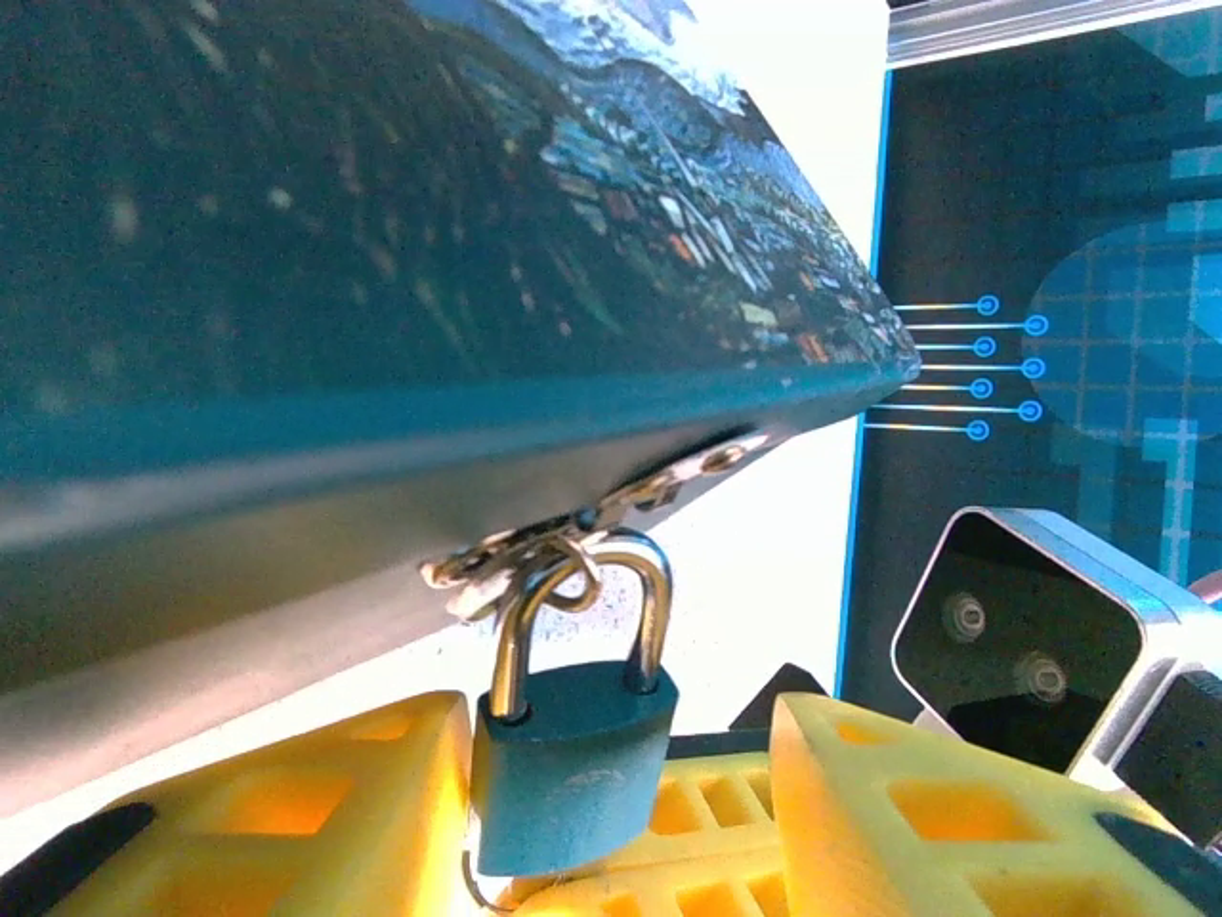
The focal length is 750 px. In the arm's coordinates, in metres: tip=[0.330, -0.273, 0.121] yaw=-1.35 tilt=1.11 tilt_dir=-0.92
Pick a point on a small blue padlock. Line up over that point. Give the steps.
Small blue padlock: at (573, 761)
Going straight down, the gripper lands at: (621, 730)
Gap right in the picture ≈ -0.010 m
Gap up in the picture ≈ 0.000 m
Picture right, in the arm's axes = (cos(yaw), sin(yaw)) = (cos(-1.35), sin(-1.35)) = (0.219, -0.976)
Picture up, in the arm's axes = (-sin(yaw), cos(yaw)) = (0.976, 0.219)
Move = gap right × picture right + gap up × picture up = -0.010 × (0.219, -0.976) + 0.000 × (0.976, 0.219) = (-0.002, 0.010) m
Goal = tip + move = (0.330, -0.273) + (-0.002, 0.010) = (0.328, -0.263) m
Distance to move = √((-0.002)² + 0.010²) = 0.010 m
Lined up already (within 0.02 m)? 0.010 < 0.02, so yes
